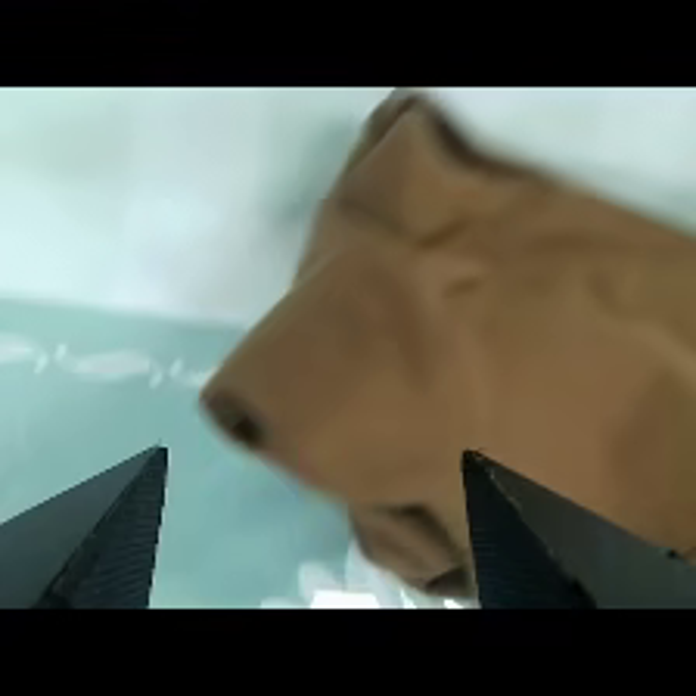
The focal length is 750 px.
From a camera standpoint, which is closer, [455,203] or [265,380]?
[265,380]

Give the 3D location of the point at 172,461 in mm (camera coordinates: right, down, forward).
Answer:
(-50, 33, 244)

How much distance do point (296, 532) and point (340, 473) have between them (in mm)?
84

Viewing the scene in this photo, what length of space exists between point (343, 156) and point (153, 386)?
3.72 inches

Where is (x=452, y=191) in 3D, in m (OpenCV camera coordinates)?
(0.042, -0.055, 0.245)

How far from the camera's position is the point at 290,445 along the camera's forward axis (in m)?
0.18

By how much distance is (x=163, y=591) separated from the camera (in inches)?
10.02

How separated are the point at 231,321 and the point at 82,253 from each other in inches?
1.95

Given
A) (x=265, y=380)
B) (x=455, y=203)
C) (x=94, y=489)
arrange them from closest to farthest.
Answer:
(x=94, y=489) < (x=265, y=380) < (x=455, y=203)

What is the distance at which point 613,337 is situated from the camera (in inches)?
10.93

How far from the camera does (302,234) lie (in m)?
0.24

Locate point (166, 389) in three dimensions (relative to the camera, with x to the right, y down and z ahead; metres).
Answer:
(-0.050, 0.010, 0.237)

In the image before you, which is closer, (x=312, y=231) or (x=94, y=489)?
(x=94, y=489)

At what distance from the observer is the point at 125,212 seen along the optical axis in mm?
220

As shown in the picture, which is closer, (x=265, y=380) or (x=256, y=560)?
(x=265, y=380)

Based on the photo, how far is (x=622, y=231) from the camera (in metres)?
0.28

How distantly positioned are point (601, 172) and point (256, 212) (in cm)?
12.8

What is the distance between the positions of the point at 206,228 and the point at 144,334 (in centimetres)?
3.8

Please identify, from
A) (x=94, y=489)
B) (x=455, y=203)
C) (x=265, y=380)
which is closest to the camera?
(x=94, y=489)

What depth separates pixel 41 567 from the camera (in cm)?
8.0

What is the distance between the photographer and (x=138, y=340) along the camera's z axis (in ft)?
0.76

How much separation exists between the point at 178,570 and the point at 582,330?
0.548ft

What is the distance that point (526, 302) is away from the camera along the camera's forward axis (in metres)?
0.27
